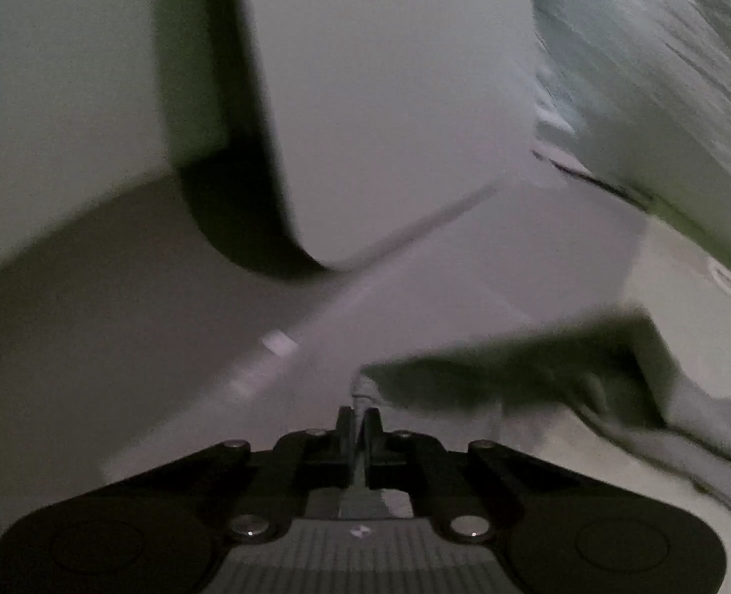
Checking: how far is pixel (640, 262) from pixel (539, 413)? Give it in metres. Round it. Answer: approx. 0.24 metres
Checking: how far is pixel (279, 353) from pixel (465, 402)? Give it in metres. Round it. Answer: approx. 0.12 metres
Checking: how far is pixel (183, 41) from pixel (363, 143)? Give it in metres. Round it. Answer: approx. 0.17 metres
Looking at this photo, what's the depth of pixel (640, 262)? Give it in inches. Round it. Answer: approx. 12 inches
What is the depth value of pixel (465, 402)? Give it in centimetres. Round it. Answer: approx. 20 centimetres
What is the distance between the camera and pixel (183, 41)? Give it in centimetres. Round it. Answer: approx. 21 centimetres
